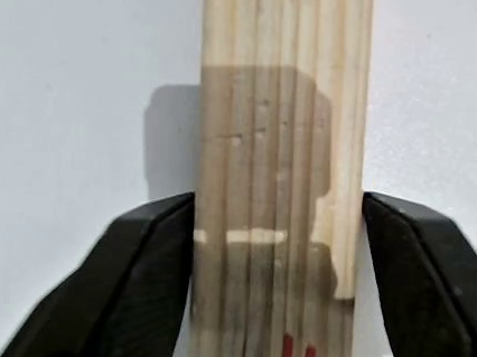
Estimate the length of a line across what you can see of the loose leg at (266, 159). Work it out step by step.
Physical span ≈ 4.1 cm
Edge pixels: (200, 157), (362, 164)
Span in pixels = √((362 − 200)² + (164 − 157)²) = 162 px
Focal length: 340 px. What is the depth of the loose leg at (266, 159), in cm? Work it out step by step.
Depth = focal length × physical span ÷ span in pixels = 340 × 4.1 ÷ 162 = 8.6 cm
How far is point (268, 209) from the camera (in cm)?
8.3
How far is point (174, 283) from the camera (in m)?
0.081
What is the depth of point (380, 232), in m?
0.086
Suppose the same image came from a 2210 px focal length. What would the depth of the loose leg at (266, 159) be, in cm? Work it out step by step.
Depth = focal length × physical span ÷ span in pixels = 2210 × 4.1 ÷ 162 = 55.9 cm
